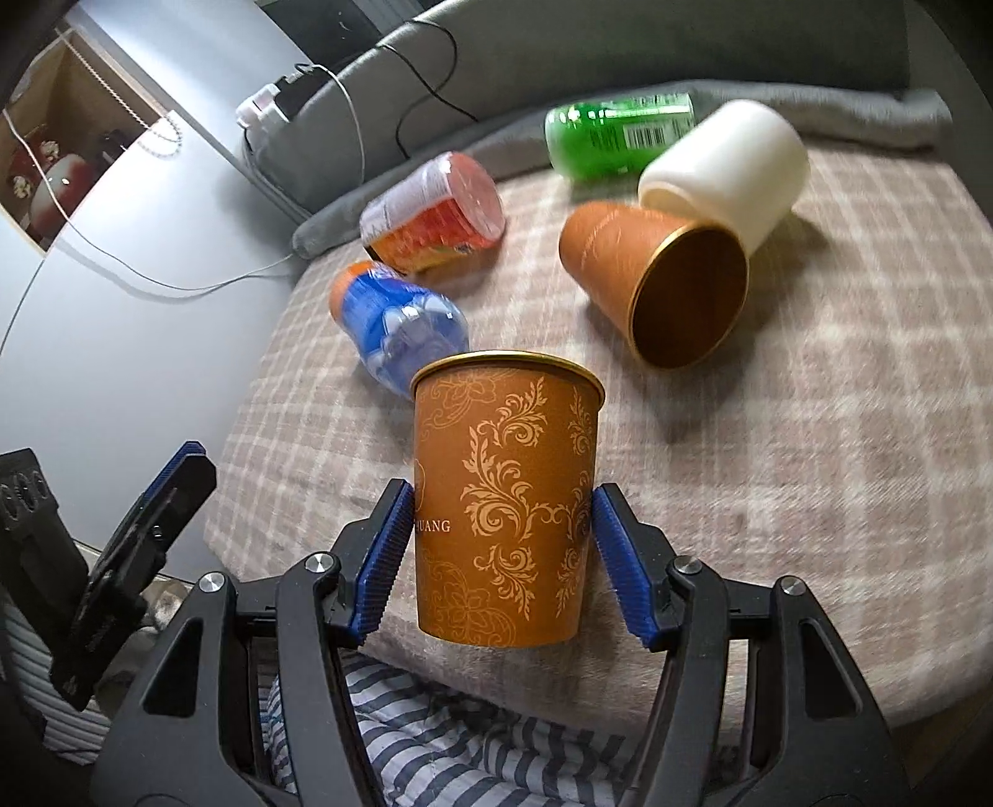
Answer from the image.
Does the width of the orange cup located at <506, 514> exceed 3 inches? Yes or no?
no
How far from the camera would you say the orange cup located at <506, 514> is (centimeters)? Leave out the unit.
9.9
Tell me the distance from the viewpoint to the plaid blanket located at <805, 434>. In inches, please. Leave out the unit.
5.0
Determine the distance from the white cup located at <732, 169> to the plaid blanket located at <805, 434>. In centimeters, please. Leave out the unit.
12.6
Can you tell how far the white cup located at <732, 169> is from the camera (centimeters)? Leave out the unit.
13.3
